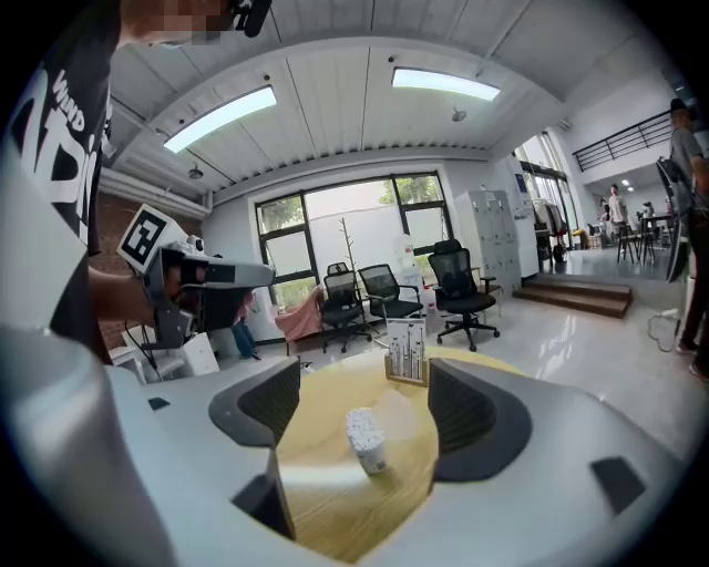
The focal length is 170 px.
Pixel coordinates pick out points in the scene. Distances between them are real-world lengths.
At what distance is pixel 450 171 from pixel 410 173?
0.757 m

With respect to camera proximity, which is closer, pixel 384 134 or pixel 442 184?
pixel 384 134

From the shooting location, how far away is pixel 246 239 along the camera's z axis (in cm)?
258.6

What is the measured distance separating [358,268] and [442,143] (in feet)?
9.115

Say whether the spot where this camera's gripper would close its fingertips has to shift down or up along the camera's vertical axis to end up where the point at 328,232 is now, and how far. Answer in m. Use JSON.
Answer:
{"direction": "up", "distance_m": 0.878}

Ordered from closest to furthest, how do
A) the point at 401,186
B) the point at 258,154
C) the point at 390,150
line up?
the point at 258,154, the point at 390,150, the point at 401,186

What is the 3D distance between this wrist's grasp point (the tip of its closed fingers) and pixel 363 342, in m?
2.183

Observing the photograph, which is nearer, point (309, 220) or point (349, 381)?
point (349, 381)

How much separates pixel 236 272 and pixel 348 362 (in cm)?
41.0

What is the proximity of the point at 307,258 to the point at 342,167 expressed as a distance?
5.598 ft

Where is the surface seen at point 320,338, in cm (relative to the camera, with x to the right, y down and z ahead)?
(-61.5, 97.3, 257.6)

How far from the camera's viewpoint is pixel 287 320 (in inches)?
79.26

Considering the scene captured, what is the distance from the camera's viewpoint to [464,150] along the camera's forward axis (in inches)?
95.43

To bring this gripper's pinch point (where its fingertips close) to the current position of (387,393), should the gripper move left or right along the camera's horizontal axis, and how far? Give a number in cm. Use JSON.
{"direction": "right", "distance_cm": 6.8}

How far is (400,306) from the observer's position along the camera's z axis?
1.957 meters

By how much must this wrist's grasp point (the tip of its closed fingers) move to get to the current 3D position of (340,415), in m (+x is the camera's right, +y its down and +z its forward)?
(-0.029, 0.220, 0.169)

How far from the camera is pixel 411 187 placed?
2.903 metres

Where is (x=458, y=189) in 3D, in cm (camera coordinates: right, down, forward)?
(181.0, -161.2, 258.2)

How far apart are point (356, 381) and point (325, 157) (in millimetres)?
3108

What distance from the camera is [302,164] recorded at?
242.0 cm

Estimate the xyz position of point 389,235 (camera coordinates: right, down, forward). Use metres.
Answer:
(0.547, -0.768, 2.912)

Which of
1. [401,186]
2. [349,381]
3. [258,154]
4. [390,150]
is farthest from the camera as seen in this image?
[401,186]

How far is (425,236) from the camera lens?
297.6 cm

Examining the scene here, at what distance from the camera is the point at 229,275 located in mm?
158

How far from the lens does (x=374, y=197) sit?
2895mm

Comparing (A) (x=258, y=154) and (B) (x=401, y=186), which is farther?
(B) (x=401, y=186)

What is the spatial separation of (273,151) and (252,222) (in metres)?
1.285
